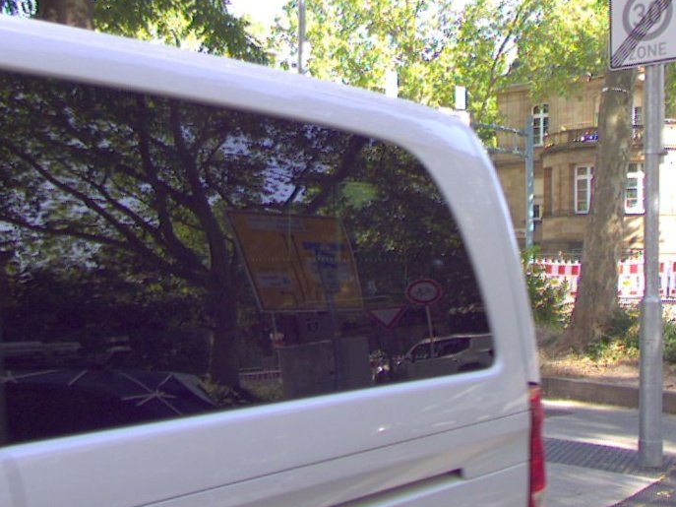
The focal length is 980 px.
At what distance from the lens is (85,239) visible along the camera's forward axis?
56.8 inches

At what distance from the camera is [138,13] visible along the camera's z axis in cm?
149

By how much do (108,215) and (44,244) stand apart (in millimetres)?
149

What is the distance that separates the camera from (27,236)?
129 centimetres

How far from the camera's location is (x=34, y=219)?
137 cm

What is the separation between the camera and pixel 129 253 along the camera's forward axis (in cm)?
160

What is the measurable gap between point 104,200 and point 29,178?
12 cm

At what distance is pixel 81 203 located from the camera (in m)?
1.52

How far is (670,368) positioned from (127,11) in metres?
9.69

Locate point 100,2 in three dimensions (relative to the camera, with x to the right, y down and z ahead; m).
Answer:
(-0.34, -0.34, 1.36)

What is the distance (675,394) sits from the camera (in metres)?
9.41

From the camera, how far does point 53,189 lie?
55.8 inches

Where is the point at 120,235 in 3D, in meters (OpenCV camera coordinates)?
(-0.33, -0.03, 1.46)

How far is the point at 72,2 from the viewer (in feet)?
4.21

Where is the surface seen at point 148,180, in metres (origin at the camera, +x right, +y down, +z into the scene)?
(-0.30, -0.11, 1.53)
